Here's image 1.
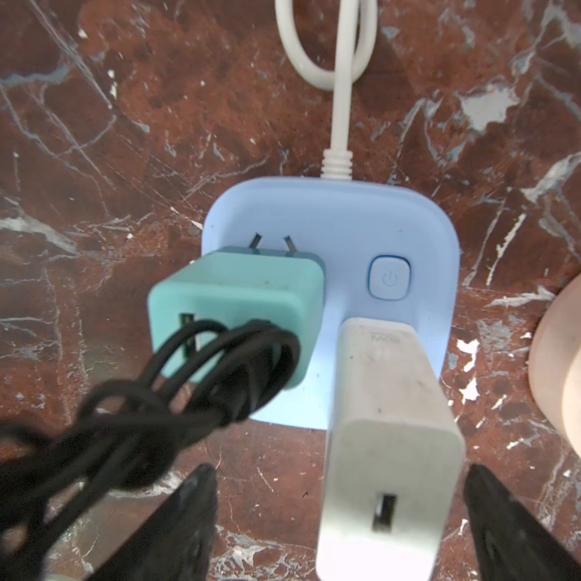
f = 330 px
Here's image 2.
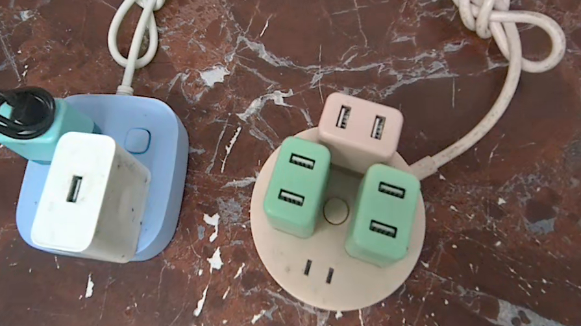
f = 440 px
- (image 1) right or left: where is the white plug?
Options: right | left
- right
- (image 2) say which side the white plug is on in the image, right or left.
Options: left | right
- left
